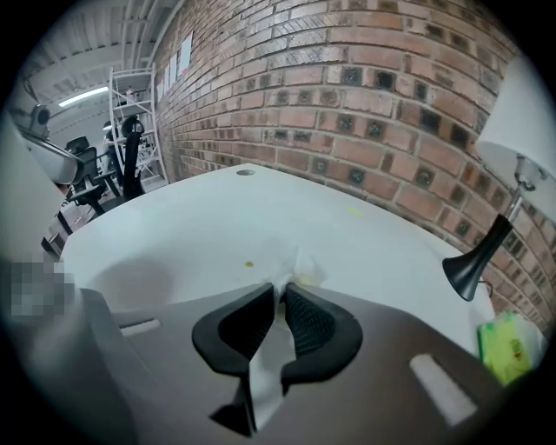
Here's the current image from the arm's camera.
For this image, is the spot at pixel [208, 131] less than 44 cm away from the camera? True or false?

False

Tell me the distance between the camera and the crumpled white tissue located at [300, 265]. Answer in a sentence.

It's about 13.4 cm away.

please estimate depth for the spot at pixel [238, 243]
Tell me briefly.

15.6 cm.

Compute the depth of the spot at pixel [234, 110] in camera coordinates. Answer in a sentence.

The spot at pixel [234, 110] sits about 41.2 cm away.

